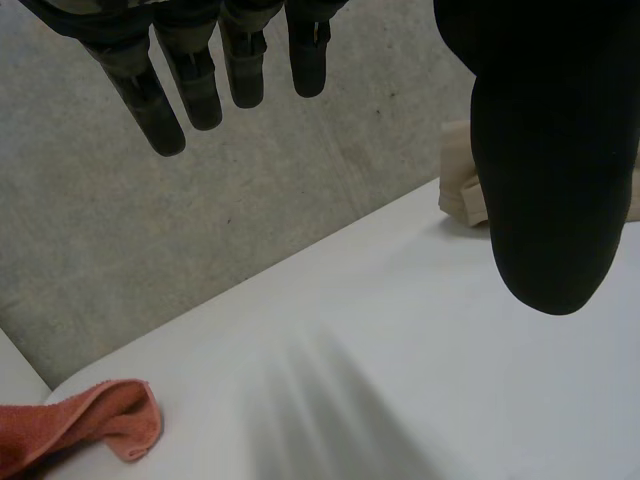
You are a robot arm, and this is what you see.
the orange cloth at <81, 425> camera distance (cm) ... 33.9
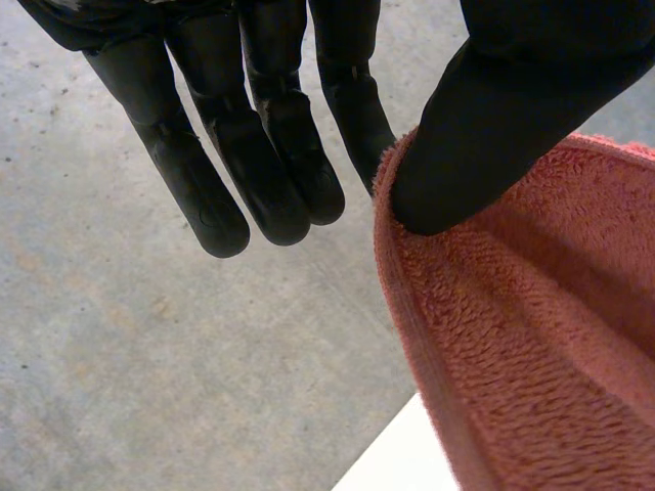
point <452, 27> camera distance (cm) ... 89.3
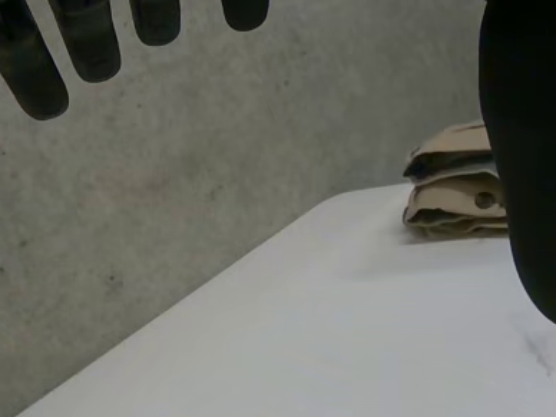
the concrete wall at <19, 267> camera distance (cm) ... 63.6
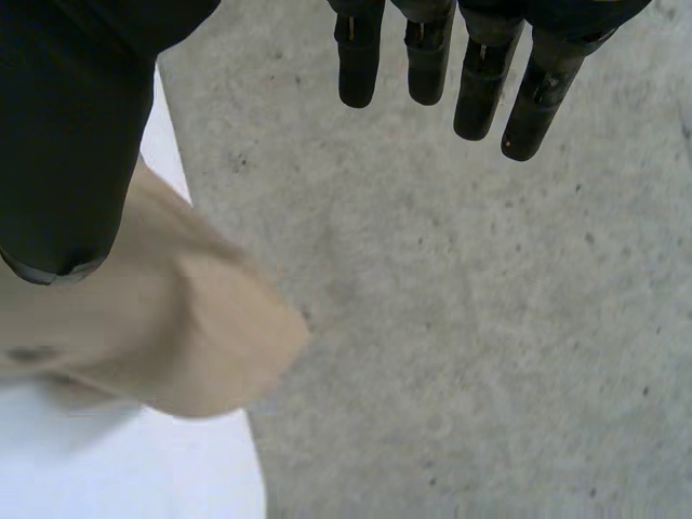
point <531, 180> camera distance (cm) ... 47.7
